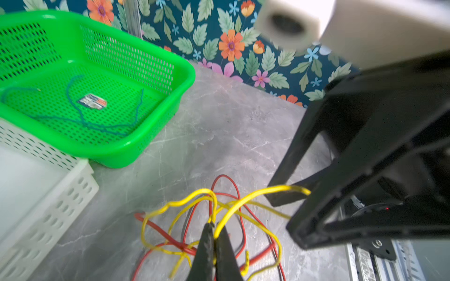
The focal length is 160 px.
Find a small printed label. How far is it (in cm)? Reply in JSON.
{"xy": [93, 101], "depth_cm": 34.5}
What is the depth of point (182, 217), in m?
0.246
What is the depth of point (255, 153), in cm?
36.0
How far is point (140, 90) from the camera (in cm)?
40.3
